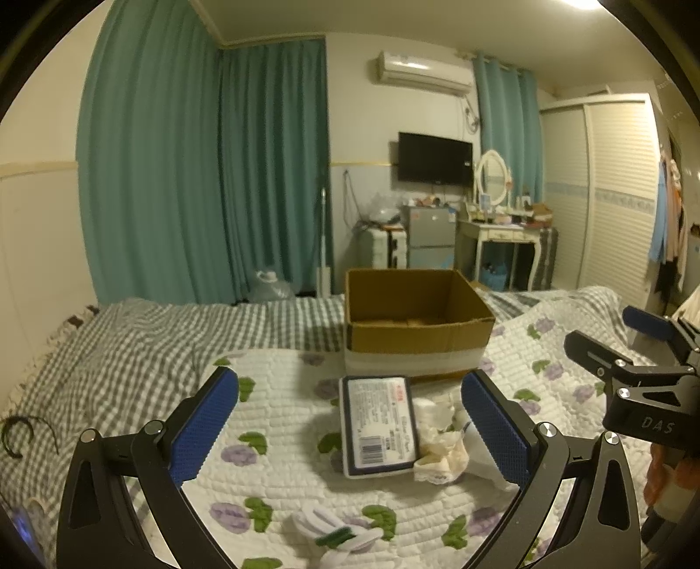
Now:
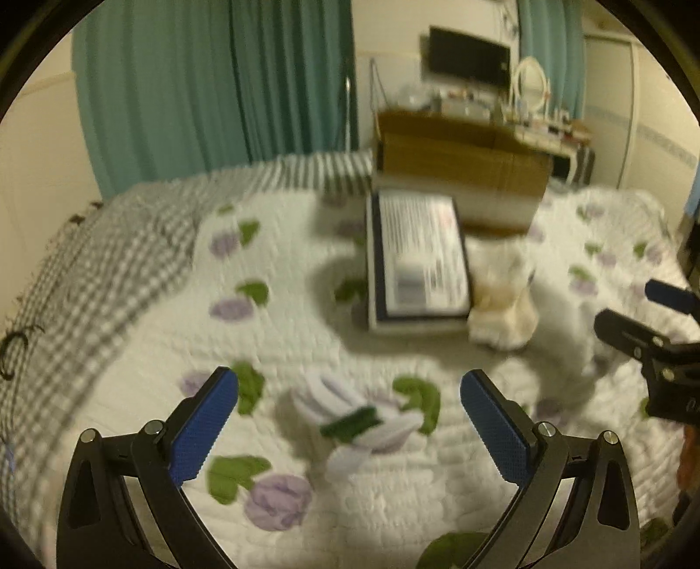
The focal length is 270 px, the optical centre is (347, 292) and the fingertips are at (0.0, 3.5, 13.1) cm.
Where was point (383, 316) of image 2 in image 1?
[353, 470]
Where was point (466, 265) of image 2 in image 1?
[413, 428]
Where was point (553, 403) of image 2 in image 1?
[490, 509]
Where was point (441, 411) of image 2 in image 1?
[397, 525]
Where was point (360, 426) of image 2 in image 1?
[341, 539]
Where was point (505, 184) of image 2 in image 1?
[453, 343]
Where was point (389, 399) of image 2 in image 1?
[360, 520]
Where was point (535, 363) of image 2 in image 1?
[471, 486]
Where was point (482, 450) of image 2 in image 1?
[431, 545]
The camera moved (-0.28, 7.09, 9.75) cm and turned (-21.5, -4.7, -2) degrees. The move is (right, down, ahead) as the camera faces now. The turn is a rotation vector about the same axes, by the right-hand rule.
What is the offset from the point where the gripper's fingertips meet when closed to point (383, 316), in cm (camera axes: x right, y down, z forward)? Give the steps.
In image 1: (353, 470)
Lens distortion: too large to triangulate
Depth ~ 19.6 cm
Right of the camera = (x - centre x) * depth / focal length = (383 - 347) * 19.6 / 270 = 2.6 cm
Down from the camera = (y - centre y) * depth / focal length = (316 - 292) * 19.6 / 270 = 1.7 cm
Offset = (right, down, depth) - fingertips = (2.6, 1.7, 19.6) - (0.0, 3.5, 13.1) = (2.6, -1.8, 6.5) cm
If I closed now, would that point be between the fingertips? no
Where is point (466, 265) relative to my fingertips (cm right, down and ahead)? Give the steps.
In image 1: (413, 428)
Lens distortion: too large to triangulate
Depth ~ 20.1 cm
Right of the camera ~ 9.6 cm
Down from the camera ~ -2.2 cm
Offset = (right, down, depth) - fingertips = (9.6, -2.2, 20.1) - (0.0, 3.5, 13.1) = (9.6, -5.7, 7.0) cm
If I closed now, would that point be between the fingertips? no
